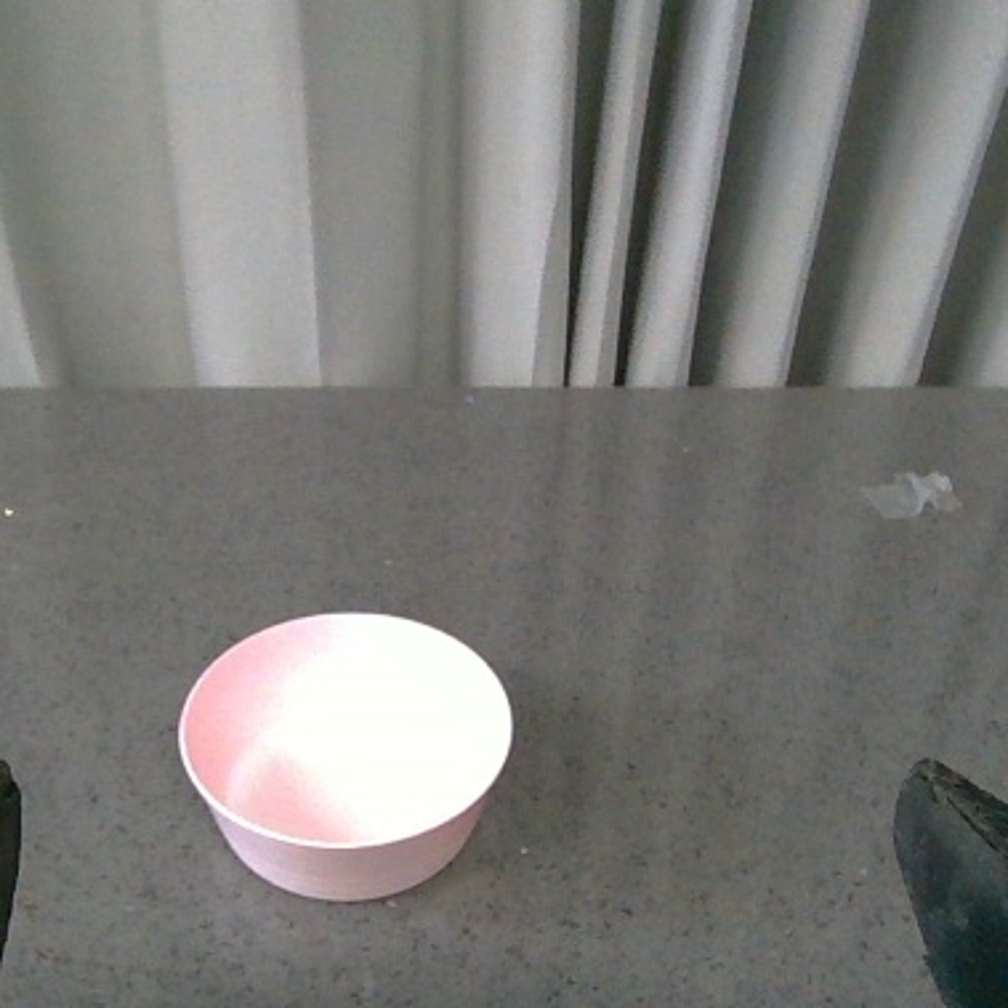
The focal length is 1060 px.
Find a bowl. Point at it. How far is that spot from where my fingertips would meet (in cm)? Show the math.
Where the fingertips would meet: pixel (453, 790), depth ≈ 10.0 cm
Bowl: pixel (347, 754), depth ≈ 43.1 cm
Forward = object depth - fingertip depth = 43.1 - 10.0 = 33.1 cm
Right of the fingertips ≈ -1.7 cm
Down from the fingertips ≈ 5.9 cm
Total distance = √(forward² + right² + down²) = √(33.1² + (-1.7)² + 5.9²) = 33.7 cm
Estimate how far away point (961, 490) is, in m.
0.612
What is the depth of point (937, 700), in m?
0.457
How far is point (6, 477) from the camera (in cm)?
62.7
